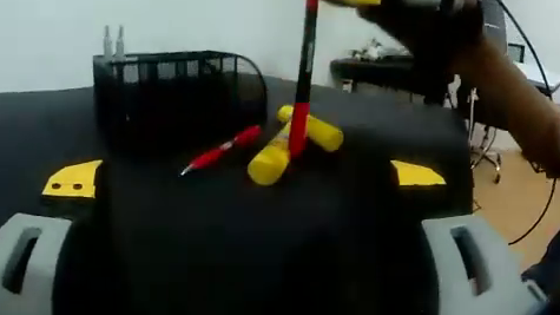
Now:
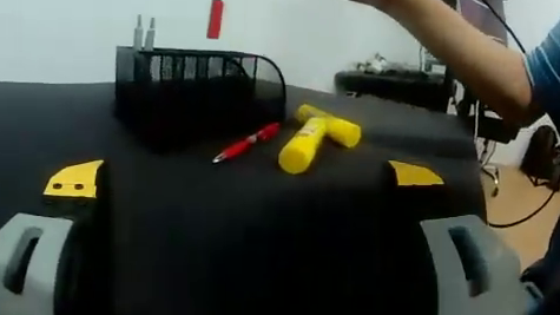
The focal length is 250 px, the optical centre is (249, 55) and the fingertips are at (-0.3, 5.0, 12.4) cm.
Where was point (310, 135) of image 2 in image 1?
[285, 142]
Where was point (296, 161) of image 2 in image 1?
[266, 172]
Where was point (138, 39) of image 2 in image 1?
[108, 49]
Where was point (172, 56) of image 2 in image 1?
[145, 63]
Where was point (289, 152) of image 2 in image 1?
[259, 164]
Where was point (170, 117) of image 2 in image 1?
[148, 123]
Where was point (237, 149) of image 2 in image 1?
[209, 158]
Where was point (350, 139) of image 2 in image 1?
[332, 144]
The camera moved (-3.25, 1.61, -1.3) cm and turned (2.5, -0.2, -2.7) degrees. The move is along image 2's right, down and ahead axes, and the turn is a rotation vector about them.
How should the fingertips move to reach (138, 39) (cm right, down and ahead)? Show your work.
In image 1: (108, 49)
Lens distortion: too large to triangulate
Estimated depth ≈ 27.1 cm
Right of the camera ≈ -12.9 cm
Down from the camera ≈ -1.9 cm
Offset = (right, down, depth) - fingertips = (-12.9, -1.9, 27.1) - (-0.3, 5.0, 12.4) = (-12.6, -6.9, 14.7) cm
Would the fingertips close on that exact spot? no
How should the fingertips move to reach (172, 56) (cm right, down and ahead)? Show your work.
In image 1: (145, 63)
Lens distortion: too large to triangulate
Estimated depth ≈ 31.0 cm
Right of the camera ≈ -9.8 cm
Down from the camera ≈ 0.0 cm
Offset = (right, down, depth) - fingertips = (-9.8, 0.0, 31.0) - (-0.3, 5.0, 12.4) = (-9.5, -5.0, 18.6) cm
Would the fingertips close on that exact spot? no
